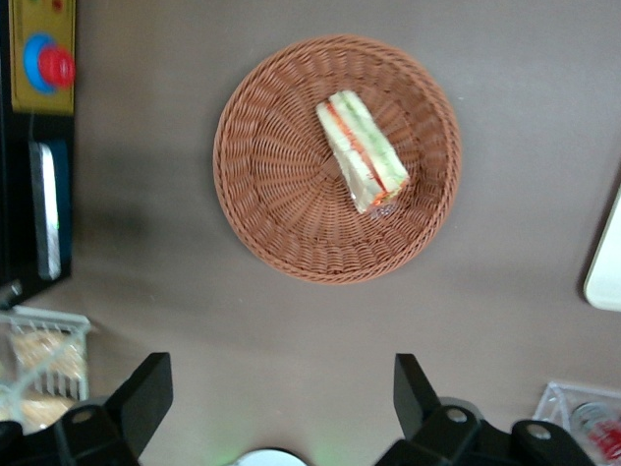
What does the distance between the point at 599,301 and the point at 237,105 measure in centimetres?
56.2

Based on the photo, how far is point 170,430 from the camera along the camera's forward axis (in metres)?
0.654

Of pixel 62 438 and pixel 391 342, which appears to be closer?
pixel 62 438

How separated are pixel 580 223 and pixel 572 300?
11.6cm

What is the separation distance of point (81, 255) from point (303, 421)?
1.438 ft

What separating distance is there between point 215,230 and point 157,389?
16.43 inches

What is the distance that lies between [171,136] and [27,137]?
156 mm

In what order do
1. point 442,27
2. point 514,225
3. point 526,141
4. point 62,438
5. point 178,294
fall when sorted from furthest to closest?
point 178,294, point 514,225, point 526,141, point 442,27, point 62,438

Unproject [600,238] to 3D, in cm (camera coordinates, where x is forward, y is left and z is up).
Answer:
(51.6, -39.9, -0.8)

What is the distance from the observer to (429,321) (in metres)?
0.567

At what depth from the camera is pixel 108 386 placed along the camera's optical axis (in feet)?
2.075

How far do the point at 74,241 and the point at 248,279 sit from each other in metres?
0.259

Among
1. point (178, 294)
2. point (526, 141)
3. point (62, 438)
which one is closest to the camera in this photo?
point (62, 438)

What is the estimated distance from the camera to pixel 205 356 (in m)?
0.606

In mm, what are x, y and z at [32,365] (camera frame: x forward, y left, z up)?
(575, 420, -200)

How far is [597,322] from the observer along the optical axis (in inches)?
21.80

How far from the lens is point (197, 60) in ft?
1.560

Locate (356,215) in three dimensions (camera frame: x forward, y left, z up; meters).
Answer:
(0.511, -0.061, 0.023)

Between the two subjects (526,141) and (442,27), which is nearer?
(442,27)

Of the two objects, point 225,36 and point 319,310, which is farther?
point 319,310

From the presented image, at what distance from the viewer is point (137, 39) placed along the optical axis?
1.549ft

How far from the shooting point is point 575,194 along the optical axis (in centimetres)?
50.1

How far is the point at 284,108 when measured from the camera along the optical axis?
477 millimetres
